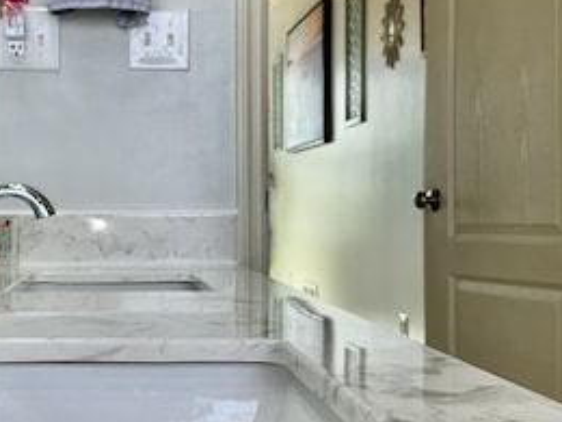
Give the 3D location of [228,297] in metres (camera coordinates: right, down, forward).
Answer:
(-0.06, 0.10, 1.09)

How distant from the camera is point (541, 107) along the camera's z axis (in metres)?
2.28

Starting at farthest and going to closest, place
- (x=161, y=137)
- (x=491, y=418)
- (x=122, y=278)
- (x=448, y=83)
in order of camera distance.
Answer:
(x=448, y=83) > (x=161, y=137) > (x=122, y=278) > (x=491, y=418)

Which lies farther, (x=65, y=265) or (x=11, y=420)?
(x=65, y=265)

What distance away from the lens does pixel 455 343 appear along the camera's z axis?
2.65 m

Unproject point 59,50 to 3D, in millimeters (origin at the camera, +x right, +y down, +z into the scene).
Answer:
(-420, -304, 1748)

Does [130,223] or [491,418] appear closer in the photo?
[491,418]

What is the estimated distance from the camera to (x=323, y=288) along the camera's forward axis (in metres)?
5.02

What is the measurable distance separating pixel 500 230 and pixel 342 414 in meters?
1.96

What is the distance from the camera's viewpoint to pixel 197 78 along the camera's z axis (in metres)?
1.80

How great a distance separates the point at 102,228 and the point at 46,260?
0.41 feet

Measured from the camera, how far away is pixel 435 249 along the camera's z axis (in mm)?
2735

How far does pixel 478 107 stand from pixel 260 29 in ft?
2.88

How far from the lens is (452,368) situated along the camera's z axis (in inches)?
24.5

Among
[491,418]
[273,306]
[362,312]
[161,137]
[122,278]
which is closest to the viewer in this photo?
[491,418]

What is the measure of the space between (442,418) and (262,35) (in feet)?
4.61

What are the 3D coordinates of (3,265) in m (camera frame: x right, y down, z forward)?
(-0.51, 0.10, 1.68)

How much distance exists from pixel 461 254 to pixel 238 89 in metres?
1.03

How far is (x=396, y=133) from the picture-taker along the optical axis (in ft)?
11.9

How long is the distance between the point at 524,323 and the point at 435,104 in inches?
26.6

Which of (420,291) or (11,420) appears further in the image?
(420,291)

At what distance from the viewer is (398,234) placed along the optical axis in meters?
3.68

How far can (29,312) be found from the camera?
93 cm
